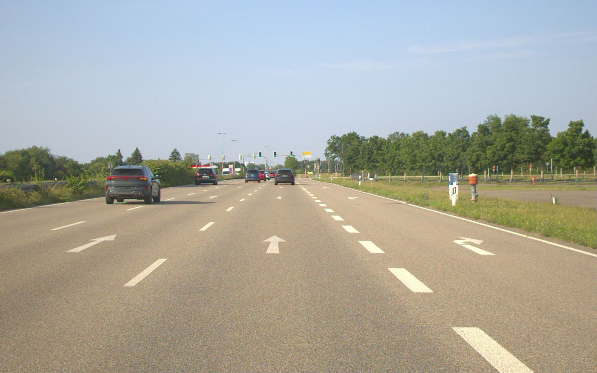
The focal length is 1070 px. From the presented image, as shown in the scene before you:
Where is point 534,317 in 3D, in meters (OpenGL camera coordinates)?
(2.42, -1.36, -10.85)

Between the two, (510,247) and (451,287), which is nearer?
(451,287)

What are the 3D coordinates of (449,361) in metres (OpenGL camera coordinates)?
(1.21, -1.40, -8.39)

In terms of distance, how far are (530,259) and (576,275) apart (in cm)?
254

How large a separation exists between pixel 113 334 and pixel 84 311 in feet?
5.24

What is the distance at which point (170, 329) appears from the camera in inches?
394

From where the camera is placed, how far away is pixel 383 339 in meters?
9.47

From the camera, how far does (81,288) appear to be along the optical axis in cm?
1321

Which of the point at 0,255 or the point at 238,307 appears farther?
the point at 0,255

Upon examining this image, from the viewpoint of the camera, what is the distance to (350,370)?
8.00m

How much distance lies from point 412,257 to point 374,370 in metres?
10.0

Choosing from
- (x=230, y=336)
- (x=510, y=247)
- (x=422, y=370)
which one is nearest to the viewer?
(x=422, y=370)

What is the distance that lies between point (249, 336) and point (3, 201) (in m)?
29.7

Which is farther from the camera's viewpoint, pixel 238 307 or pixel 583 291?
pixel 583 291

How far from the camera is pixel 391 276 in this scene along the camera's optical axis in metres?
15.0

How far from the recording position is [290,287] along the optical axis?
13425 millimetres

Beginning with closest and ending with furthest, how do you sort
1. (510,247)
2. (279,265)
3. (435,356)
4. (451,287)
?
1. (435,356)
2. (451,287)
3. (279,265)
4. (510,247)

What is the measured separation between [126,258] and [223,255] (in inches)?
68.9

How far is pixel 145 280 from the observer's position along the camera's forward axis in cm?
1414

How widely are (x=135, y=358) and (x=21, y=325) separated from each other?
2096 mm

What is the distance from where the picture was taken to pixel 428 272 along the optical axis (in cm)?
1549

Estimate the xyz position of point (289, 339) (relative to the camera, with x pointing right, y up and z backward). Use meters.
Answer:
(-0.07, -1.39, -9.46)

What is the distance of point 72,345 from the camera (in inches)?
351
